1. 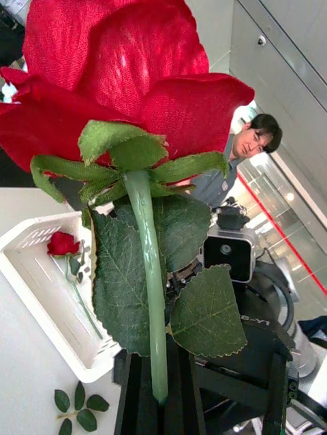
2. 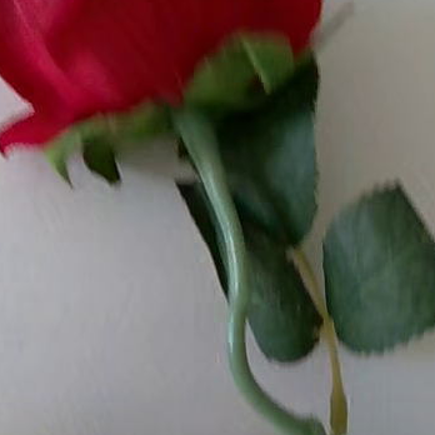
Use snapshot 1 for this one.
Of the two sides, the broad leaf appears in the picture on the left.
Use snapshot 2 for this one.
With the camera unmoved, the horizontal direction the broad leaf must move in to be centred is left.
